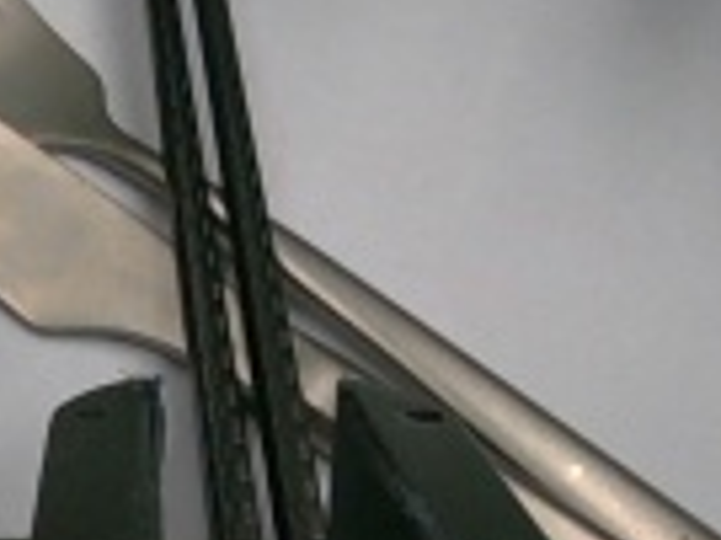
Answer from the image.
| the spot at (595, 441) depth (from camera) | 158 millimetres. |
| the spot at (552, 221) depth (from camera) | 183 millimetres. |
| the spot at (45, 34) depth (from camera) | 174 millimetres. |
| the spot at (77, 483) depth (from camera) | 83 millimetres. |
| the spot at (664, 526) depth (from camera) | 147 millimetres. |
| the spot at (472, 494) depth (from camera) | 84 millimetres. |
